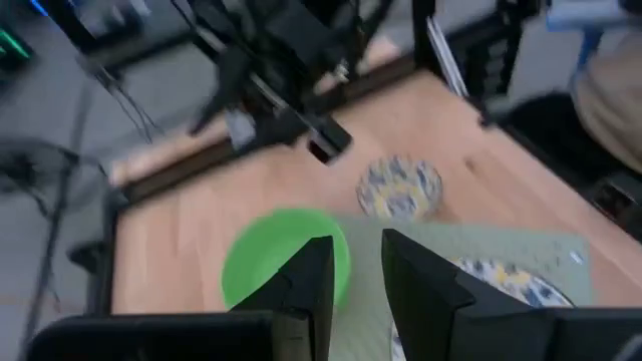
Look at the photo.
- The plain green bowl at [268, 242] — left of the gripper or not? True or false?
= True
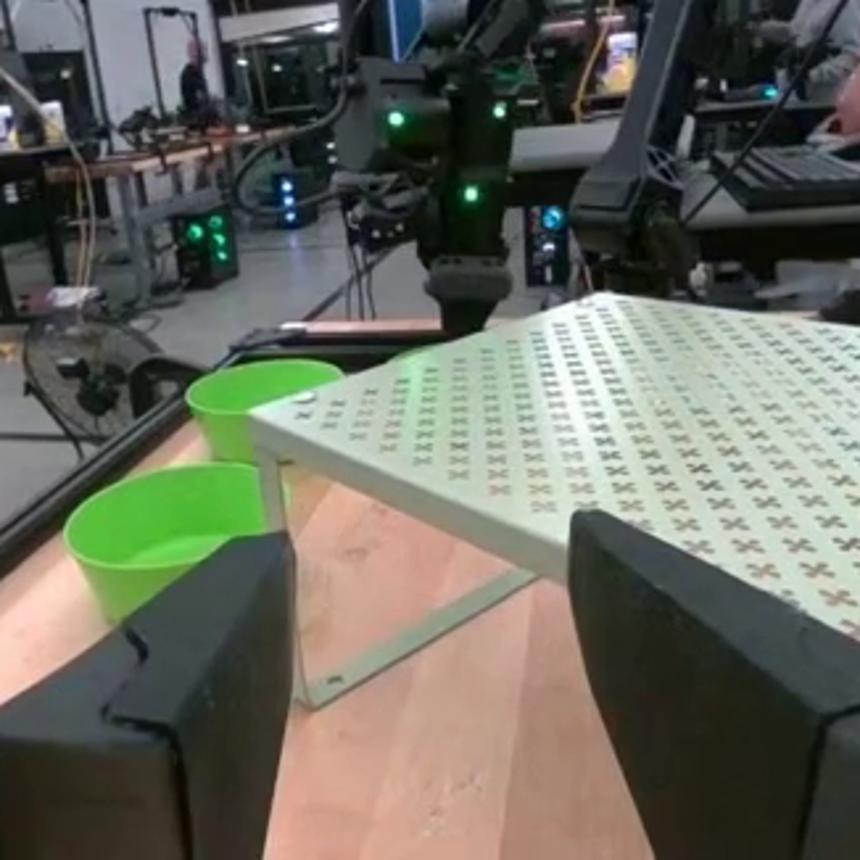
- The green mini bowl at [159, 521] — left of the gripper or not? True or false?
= True
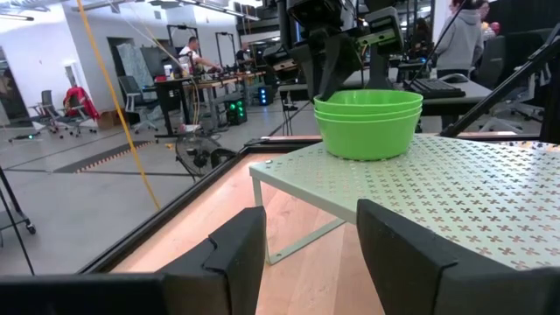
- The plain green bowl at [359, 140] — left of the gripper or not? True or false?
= False
